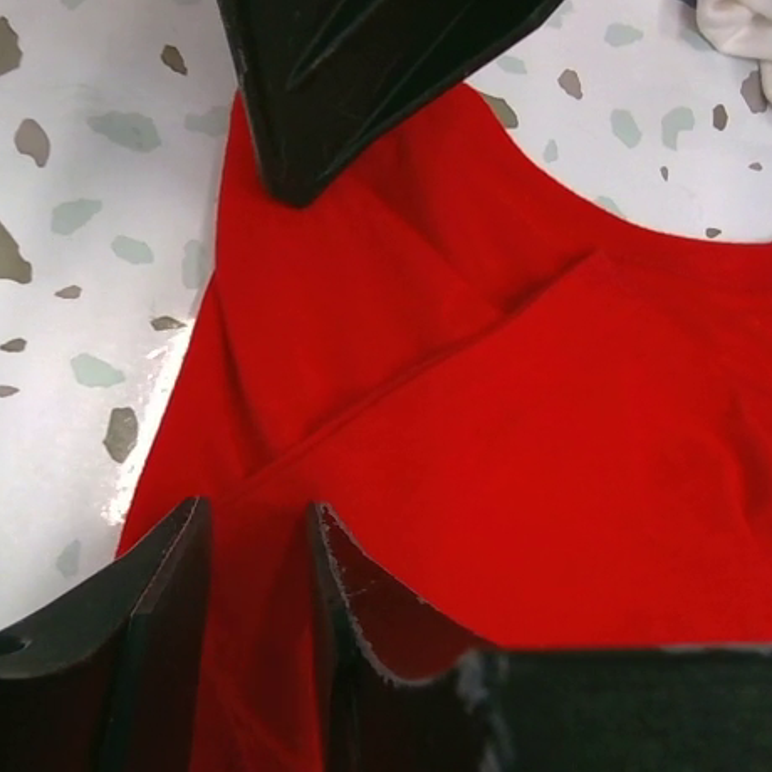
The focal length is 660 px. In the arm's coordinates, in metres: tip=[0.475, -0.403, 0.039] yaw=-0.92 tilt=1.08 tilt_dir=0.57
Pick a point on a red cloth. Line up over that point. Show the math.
Red cloth: pixel (547, 400)
Going straight down, the gripper lands at: (252, 515)
Error right in the image ≈ 0.079 m
Error up in the image ≈ 0.031 m
Image right, in the arm's axes = (cos(yaw), sin(yaw)) = (cos(-0.92), sin(-0.92)) = (0.606, -0.796)
Image up, in the arm's axes = (-sin(yaw), cos(yaw)) = (0.796, 0.606)
Move = error right × image right + error up × image up = 0.079 × (0.606, -0.796) + 0.031 × (0.796, 0.606) = (0.073, -0.044) m
Goal = tip + move = (0.475, -0.403) + (0.073, -0.044) = (0.548, -0.447) m
Length of the move = √(0.073² + (-0.044)²) = 0.085 m
Lined up before moving (within 0.02 m)? 0.085 ≥ 0.02, so no
